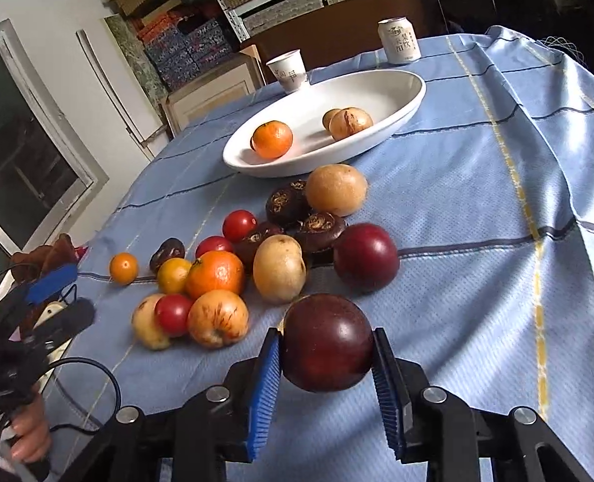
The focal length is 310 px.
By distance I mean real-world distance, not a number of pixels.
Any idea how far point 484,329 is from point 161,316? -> ~19.5 centimetres
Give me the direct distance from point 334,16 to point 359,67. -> ~82.5 centimetres
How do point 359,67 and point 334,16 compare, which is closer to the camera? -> Point 359,67
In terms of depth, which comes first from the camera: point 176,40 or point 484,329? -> Point 484,329
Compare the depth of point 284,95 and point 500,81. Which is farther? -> Point 284,95
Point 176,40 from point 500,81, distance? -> ~172.5 centimetres
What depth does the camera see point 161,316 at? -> ~19.1 centimetres
